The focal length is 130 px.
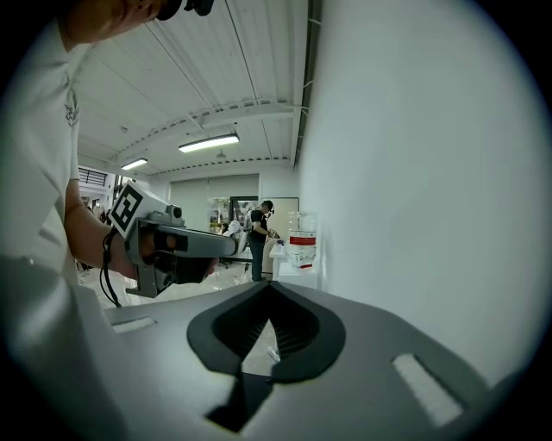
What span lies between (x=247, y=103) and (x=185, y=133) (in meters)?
1.229

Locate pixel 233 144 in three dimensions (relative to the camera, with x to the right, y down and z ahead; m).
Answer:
(-0.986, -1.774, 2.789)

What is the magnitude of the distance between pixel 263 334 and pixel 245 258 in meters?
2.693

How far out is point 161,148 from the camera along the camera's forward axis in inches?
97.93

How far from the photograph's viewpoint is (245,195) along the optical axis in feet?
12.917

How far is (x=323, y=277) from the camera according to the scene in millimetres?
976

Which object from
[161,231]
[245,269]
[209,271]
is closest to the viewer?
[161,231]

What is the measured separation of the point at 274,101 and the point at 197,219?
414.7 centimetres

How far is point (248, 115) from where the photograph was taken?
1.641 meters

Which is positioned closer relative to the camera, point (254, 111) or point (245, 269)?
point (254, 111)

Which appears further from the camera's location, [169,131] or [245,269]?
[245,269]

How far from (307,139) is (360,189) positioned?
1712mm

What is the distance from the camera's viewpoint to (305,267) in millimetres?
978

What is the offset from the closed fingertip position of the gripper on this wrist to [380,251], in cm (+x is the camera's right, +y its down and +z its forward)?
(36.8, 5.8, 25.8)

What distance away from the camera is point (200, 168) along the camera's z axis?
3.940 m

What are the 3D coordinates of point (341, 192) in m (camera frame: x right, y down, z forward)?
(0.395, -0.154, 0.718)

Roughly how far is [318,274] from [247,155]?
11.240 feet

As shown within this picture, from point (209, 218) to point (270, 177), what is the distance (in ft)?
7.936

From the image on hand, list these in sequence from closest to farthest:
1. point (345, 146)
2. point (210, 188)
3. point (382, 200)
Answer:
1. point (382, 200)
2. point (345, 146)
3. point (210, 188)

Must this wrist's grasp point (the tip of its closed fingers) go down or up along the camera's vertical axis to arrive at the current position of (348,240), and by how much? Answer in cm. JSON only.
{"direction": "down", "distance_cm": 6.2}

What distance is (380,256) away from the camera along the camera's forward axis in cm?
36.0

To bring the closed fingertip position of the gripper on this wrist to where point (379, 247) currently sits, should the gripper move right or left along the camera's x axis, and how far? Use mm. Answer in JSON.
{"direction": "right", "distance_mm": 368}

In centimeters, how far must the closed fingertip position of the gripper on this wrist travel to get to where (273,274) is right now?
184.7

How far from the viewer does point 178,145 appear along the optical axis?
2501 mm

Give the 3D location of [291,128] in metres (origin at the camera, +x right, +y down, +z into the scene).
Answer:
(0.324, -1.767, 2.256)

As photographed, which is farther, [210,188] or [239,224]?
[210,188]

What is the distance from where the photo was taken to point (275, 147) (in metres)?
3.010
